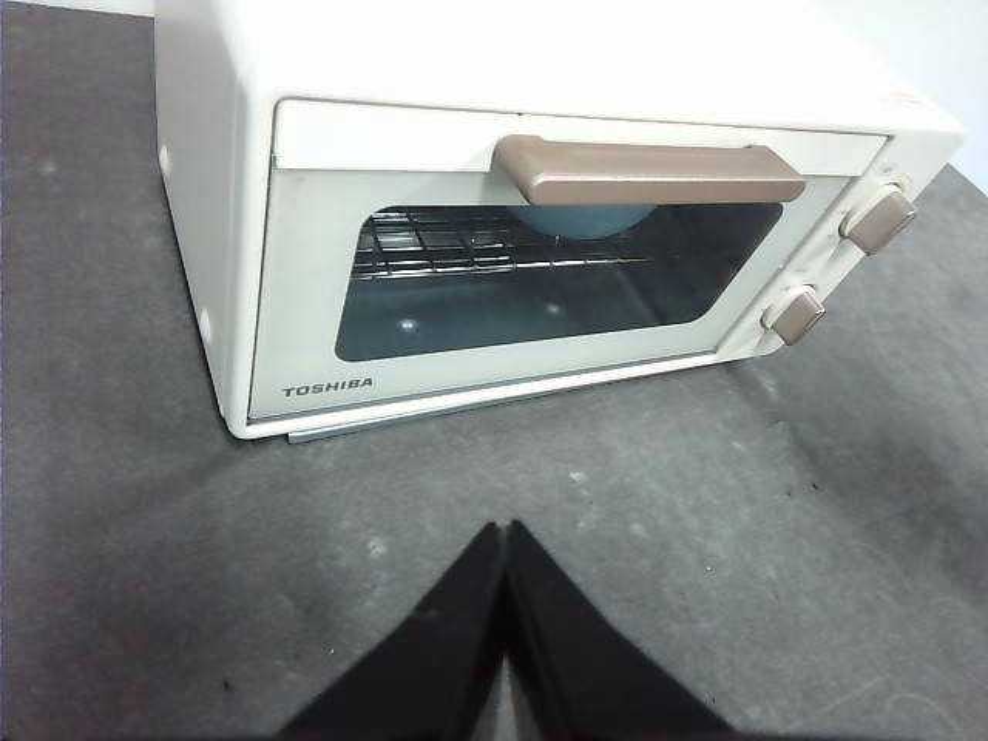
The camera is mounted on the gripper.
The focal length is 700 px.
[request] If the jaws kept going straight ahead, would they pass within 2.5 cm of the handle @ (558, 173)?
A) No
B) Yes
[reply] A
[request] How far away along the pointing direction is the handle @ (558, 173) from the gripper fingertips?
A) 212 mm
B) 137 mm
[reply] B
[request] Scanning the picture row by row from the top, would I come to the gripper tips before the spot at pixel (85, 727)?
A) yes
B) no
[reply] A
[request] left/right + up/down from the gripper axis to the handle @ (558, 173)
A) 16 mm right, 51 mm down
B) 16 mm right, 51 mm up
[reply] B
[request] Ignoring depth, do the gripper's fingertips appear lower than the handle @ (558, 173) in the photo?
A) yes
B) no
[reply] A
